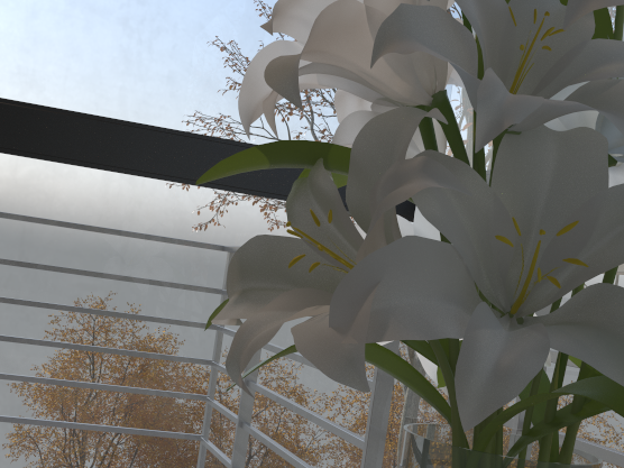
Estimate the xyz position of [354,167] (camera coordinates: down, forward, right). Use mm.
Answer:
(-44, 671, 28)

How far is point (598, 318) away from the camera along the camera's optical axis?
58 centimetres

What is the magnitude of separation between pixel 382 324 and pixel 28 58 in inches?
148

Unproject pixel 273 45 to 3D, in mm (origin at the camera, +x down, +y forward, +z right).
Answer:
(-143, 760, -30)

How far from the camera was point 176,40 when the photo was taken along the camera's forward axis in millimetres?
4376

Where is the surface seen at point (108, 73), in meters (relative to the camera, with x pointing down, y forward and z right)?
(-0.68, 4.21, -0.86)

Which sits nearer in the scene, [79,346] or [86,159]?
[86,159]

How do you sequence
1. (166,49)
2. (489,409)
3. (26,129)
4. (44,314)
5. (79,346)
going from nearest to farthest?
(489,409)
(26,129)
(44,314)
(166,49)
(79,346)

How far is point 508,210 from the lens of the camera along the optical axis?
0.63 meters

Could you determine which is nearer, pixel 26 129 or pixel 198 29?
pixel 26 129

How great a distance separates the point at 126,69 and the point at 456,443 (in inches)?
145

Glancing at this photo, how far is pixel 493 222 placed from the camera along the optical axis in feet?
2.02

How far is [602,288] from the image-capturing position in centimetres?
60

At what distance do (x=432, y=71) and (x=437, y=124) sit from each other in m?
0.12

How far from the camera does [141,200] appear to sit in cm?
422

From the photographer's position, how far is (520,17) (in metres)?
0.64

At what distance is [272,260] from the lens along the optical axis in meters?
0.69

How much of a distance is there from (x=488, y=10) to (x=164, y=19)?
3.87 meters

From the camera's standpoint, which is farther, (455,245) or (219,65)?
(219,65)

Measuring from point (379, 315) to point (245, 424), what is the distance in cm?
695

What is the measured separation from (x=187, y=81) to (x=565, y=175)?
3882 millimetres

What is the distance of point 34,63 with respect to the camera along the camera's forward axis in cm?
408

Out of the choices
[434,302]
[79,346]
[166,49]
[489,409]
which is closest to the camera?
[489,409]
